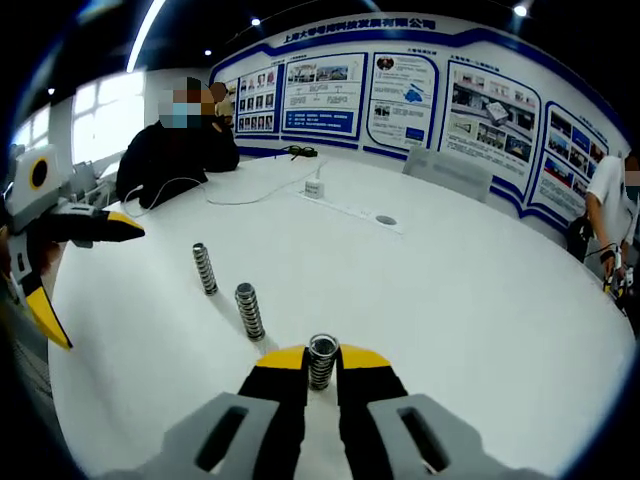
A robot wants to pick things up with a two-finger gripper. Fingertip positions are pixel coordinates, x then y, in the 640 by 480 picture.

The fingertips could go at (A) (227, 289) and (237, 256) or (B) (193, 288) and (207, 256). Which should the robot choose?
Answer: B

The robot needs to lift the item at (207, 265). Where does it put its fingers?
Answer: [[188, 276], [221, 266]]

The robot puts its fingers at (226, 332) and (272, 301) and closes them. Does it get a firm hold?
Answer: Yes

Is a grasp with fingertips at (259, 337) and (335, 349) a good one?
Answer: No

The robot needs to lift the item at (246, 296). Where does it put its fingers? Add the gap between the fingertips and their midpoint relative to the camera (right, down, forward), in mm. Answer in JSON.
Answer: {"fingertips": [[217, 313], [286, 318]], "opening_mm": 57, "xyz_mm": [-57, 54, 151]}

